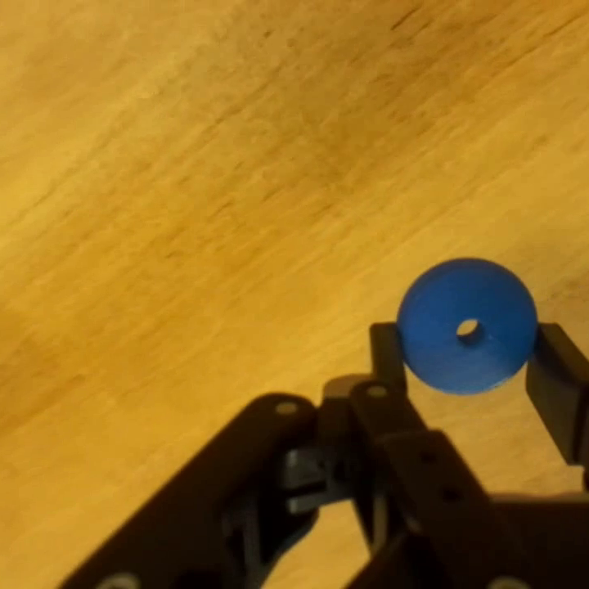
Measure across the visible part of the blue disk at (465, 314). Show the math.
Real size ≈ 3.7 cm
Endpoints: (453, 259), (483, 391)
Size in pixels = √((483 - 453)² + (391 - 259)²) = 135 px
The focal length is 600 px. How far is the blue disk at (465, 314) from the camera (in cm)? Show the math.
Depth = focal length × real size / size in pixels = 600 × 3.7 / 135 = 16.4 cm
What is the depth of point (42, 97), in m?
0.22
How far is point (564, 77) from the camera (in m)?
0.21
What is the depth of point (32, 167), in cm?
22.8
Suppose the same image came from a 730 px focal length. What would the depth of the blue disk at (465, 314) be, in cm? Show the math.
Depth = focal length × real size / size in pixels = 730 × 3.7 / 135 = 20.0 cm
